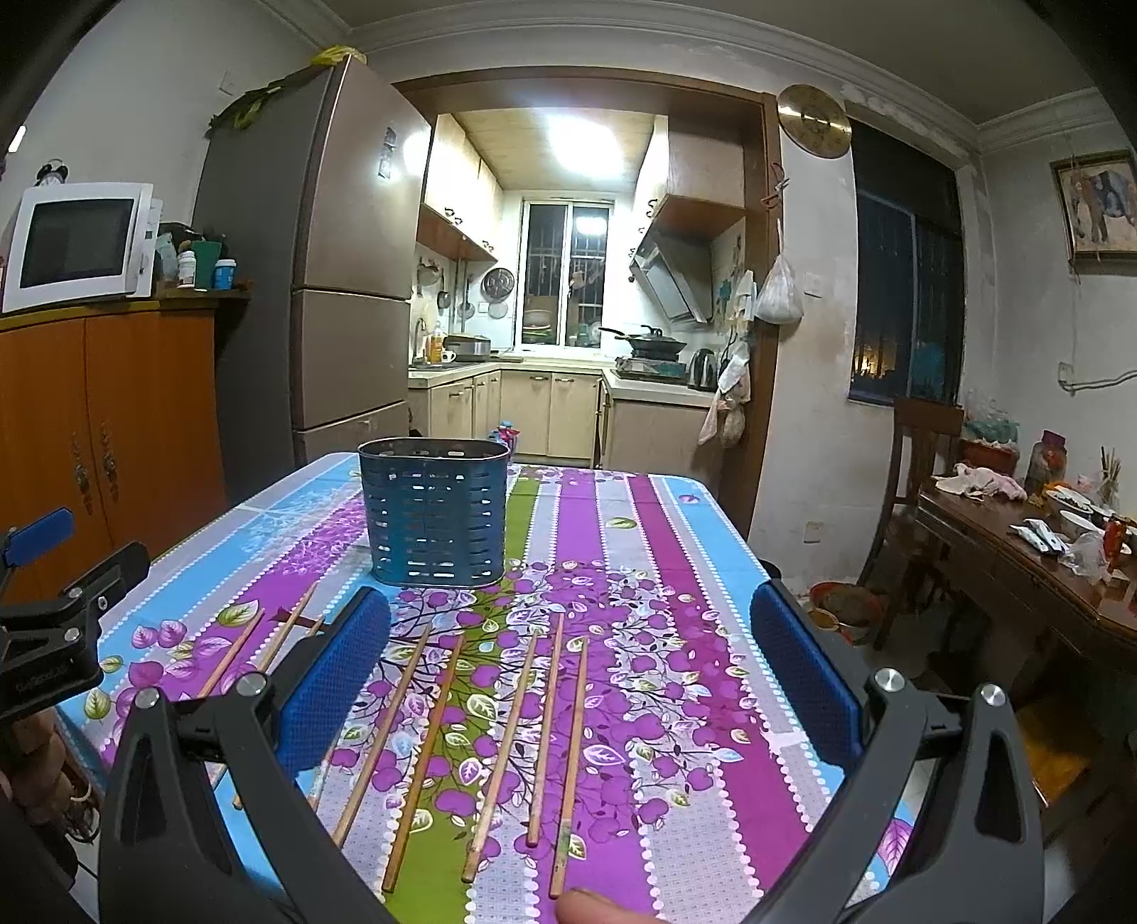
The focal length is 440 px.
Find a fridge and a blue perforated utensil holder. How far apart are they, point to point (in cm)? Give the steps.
Fridge: pixel (313, 194), depth ≈ 76.1 cm
Blue perforated utensil holder: pixel (432, 495), depth ≈ 39.8 cm
Offset across the image ≈ 84.8 cm
Depth offset = 76.1 - 39.8 = 36.3 cm
Straight-line distance = sqrt(offset across the image^2 + depth offset^2) = sqrt(84.8^2 + 36.3^2) = 92.2 cm
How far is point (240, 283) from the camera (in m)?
0.801
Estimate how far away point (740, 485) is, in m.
1.707
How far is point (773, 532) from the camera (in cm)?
163.7
